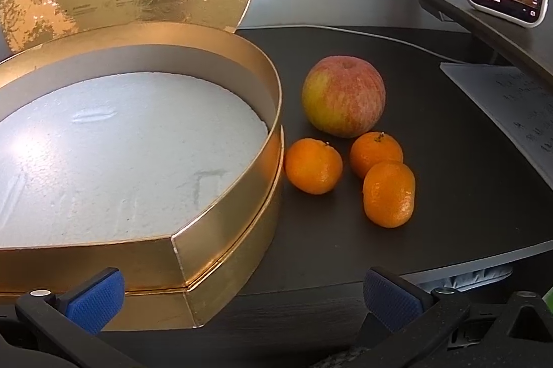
[request] Which is the more faraway one, the gold box @ (181, 277) or the red-yellow apple @ (343, 96)?
[reply] red-yellow apple
[request] What's the actual width across the red-yellow apple @ (343, 96)? I need it in mm. No need to be exact.
[reply] 76
